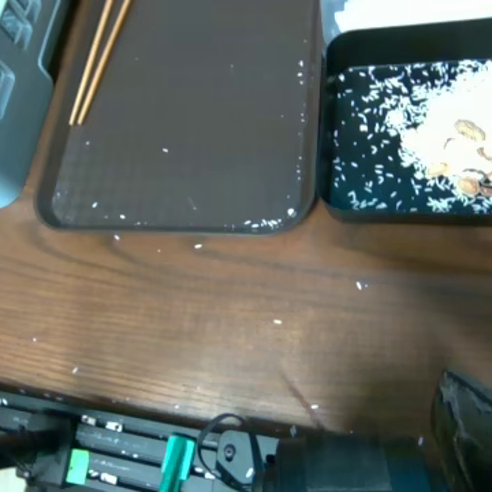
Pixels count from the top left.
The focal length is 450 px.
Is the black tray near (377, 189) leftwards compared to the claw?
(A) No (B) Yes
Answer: A
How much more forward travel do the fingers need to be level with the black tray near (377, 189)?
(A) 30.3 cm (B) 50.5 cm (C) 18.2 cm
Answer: A
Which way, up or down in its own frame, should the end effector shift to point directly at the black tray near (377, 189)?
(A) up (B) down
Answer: B
